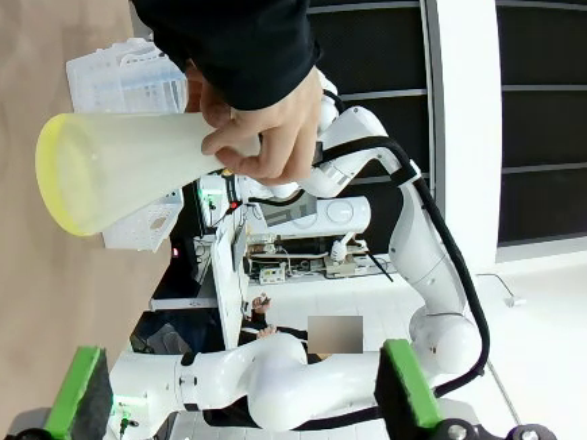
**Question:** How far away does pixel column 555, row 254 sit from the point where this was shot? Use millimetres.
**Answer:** 5074 mm.

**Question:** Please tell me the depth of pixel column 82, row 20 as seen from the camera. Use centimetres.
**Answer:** 61.3 cm.

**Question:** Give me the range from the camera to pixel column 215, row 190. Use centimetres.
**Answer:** 195.6 cm.

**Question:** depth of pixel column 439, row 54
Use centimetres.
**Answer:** 415.3 cm.

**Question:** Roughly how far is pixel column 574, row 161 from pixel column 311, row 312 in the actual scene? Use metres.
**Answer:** 3.284 m.

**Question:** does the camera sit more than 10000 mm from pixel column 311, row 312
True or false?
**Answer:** False.

